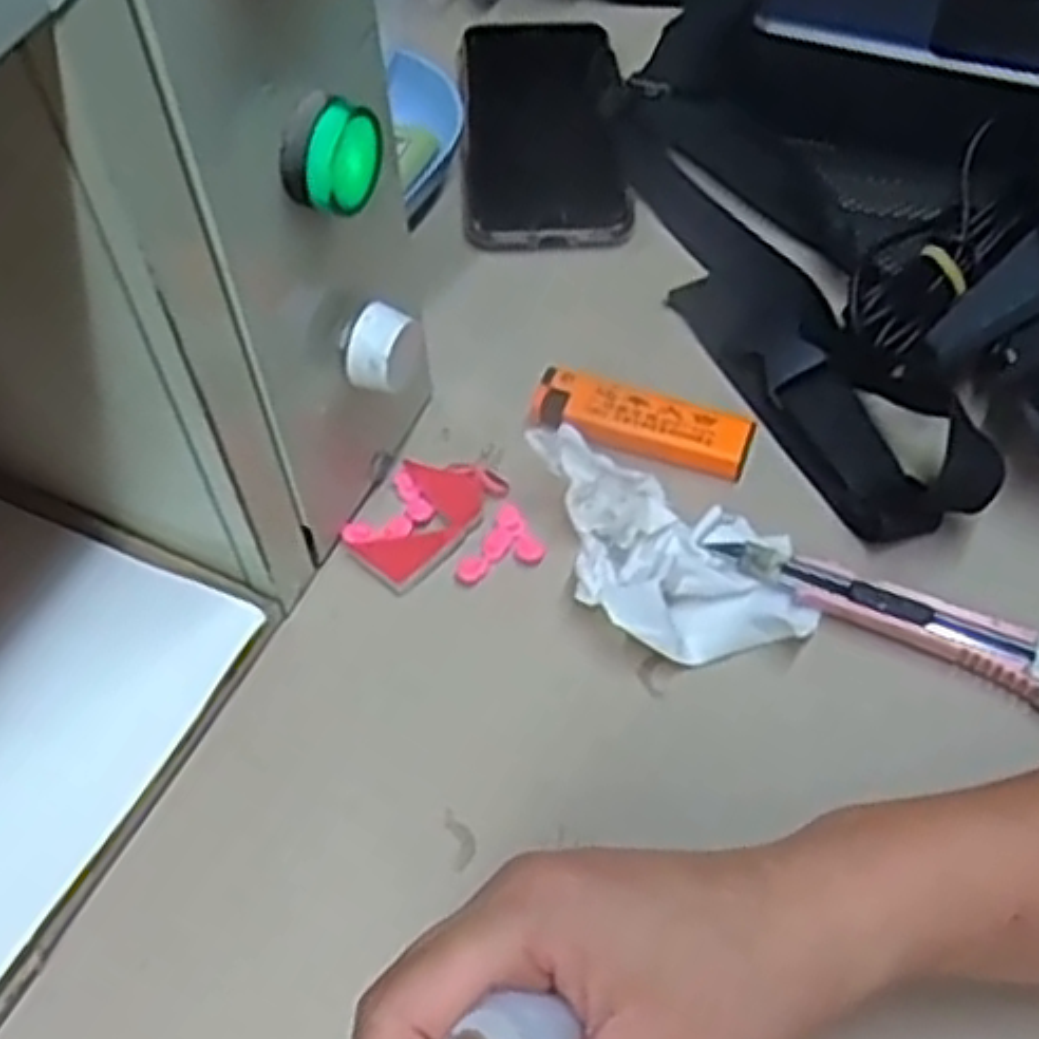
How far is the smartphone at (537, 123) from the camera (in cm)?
54.1
